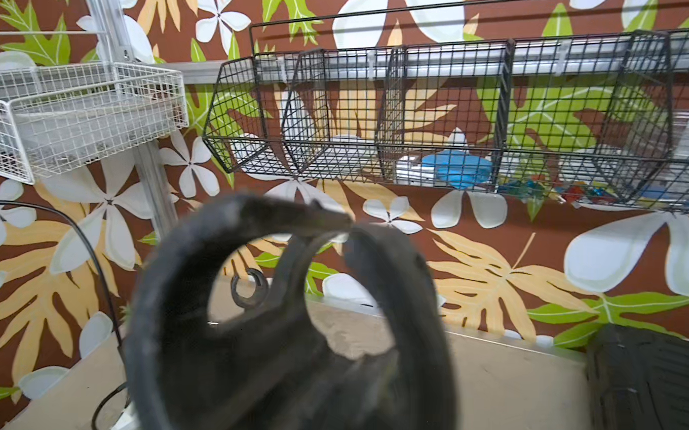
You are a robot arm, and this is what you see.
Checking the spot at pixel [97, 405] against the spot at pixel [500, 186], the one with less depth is the spot at pixel [500, 186].
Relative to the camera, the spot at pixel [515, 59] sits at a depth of 16.4 inches.
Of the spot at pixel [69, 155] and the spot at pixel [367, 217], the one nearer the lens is the spot at pixel [69, 155].
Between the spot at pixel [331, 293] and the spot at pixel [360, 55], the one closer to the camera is the spot at pixel [360, 55].
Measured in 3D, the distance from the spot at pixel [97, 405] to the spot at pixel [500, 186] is 23.4 inches.
